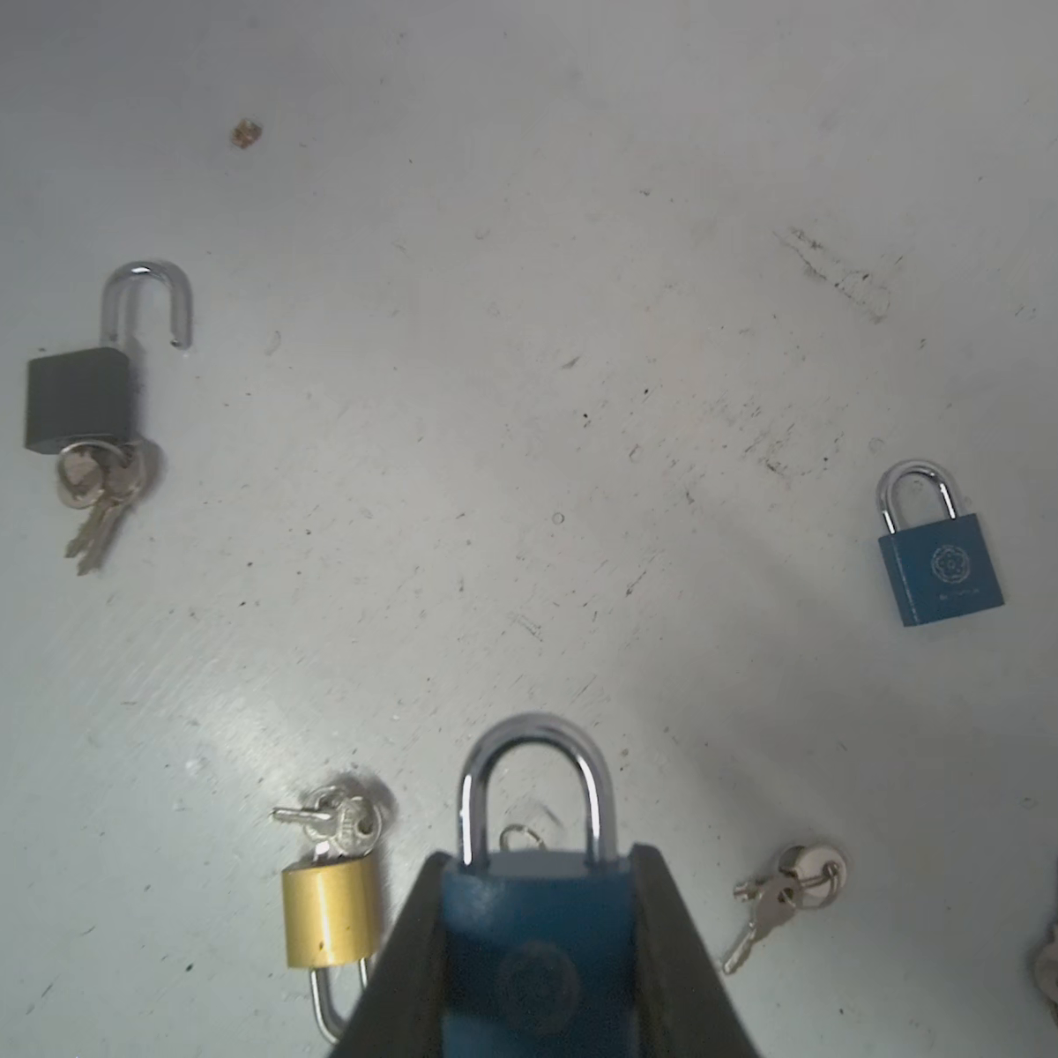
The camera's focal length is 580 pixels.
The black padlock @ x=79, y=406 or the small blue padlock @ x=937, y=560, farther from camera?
The black padlock

